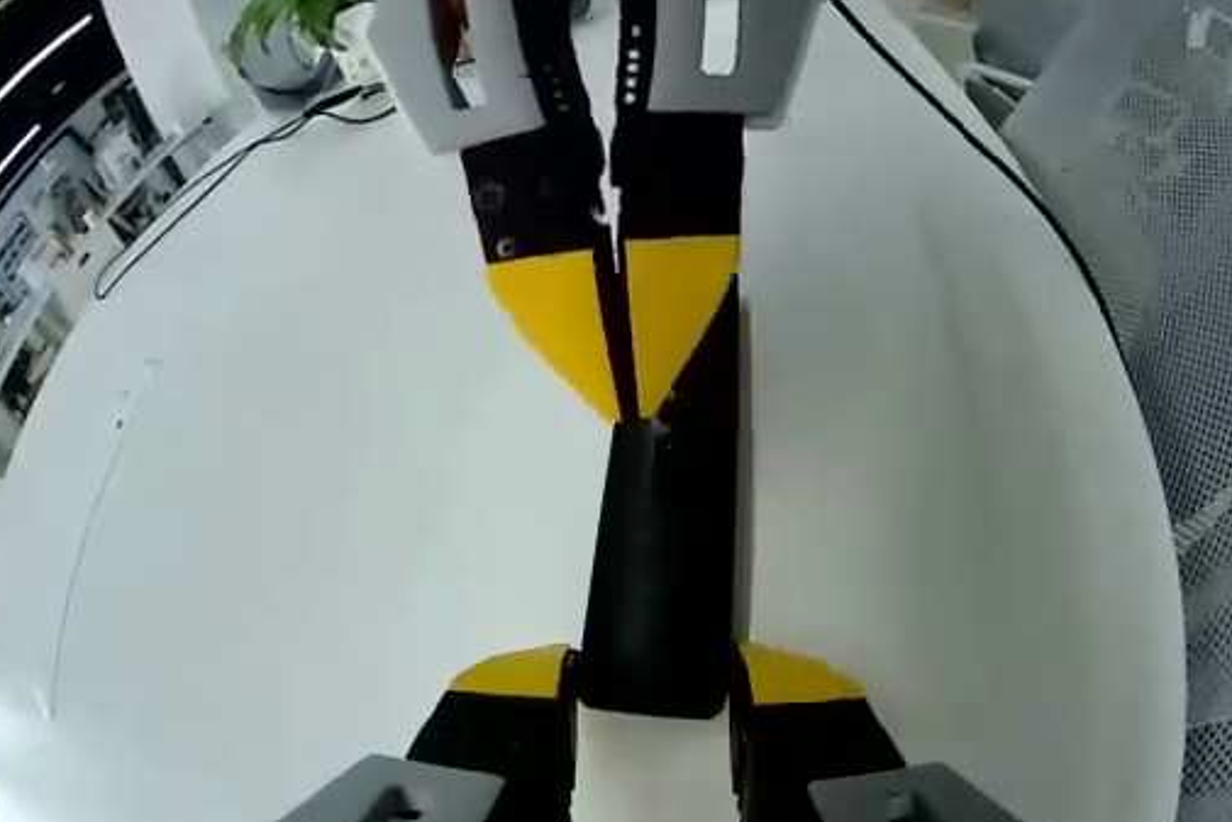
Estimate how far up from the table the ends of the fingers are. 2 cm
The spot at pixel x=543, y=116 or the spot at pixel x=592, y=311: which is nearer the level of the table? the spot at pixel x=592, y=311
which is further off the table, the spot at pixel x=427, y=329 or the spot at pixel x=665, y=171 the spot at pixel x=665, y=171
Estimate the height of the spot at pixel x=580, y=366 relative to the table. 6 cm
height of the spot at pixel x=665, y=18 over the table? 13 cm
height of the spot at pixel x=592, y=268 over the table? 8 cm
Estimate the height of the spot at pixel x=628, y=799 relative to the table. 0 cm
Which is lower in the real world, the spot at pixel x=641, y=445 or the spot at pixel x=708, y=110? the spot at pixel x=641, y=445
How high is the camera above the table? 15 cm
